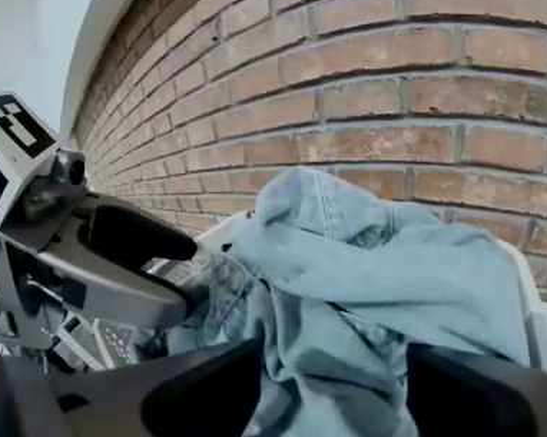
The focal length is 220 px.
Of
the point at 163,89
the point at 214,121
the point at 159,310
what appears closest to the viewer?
the point at 159,310

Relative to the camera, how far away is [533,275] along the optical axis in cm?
16.1

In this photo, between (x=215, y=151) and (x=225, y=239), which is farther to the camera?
(x=215, y=151)

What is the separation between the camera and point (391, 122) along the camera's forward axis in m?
0.236

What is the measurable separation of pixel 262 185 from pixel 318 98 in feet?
0.646

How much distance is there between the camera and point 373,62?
219mm

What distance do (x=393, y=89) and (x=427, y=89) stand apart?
42 millimetres

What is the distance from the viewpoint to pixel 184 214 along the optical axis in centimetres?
71.4

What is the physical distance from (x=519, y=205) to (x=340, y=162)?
0.845 ft

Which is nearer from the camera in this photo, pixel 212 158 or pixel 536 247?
pixel 536 247

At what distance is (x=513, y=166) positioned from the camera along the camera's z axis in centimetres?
15.2

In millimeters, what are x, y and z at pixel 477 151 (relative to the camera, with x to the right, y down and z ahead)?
(231, -89, 178)

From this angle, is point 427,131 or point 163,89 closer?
point 427,131

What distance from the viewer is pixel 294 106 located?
0.317 m

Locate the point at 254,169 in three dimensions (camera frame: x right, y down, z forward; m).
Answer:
(-0.039, -0.094, 0.429)

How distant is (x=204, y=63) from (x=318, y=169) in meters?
0.312

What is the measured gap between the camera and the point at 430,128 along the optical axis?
20.7 cm

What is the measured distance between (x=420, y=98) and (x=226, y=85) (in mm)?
324

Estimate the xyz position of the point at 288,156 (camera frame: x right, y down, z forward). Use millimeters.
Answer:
(23, -103, 363)

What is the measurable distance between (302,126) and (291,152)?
4.9 cm

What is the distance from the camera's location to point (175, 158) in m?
0.594

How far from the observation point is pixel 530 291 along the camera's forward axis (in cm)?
7.7

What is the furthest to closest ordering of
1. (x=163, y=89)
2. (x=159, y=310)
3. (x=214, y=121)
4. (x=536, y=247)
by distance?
(x=163, y=89) → (x=214, y=121) → (x=536, y=247) → (x=159, y=310)
